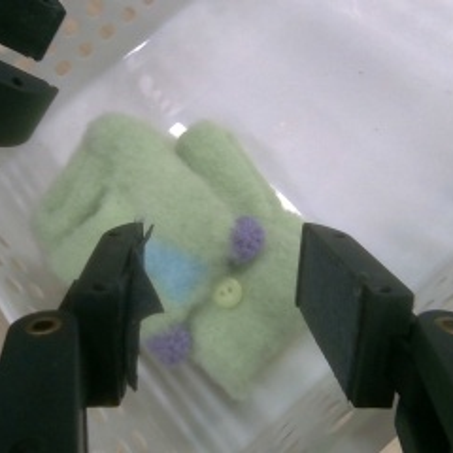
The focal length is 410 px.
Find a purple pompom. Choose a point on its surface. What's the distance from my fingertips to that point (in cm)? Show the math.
Where the fingertips would meet: pixel (216, 258), depth ≈ 11.2 cm
Purple pompom: pixel (248, 240), depth ≈ 14.0 cm
Ahead = object depth − fingertip depth = 14.0 − 11.2 = 2.8 cm
Right of the fingertips ≈ 1.3 cm
Down from the fingertips ≈ -0.4 cm
Distance = √(ahead² + right² + down²) = √(2.8² + 1.3² + (-0.4)²) = 3.1 cm
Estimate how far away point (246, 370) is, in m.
0.141
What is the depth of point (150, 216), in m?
0.141
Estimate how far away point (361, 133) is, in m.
0.188
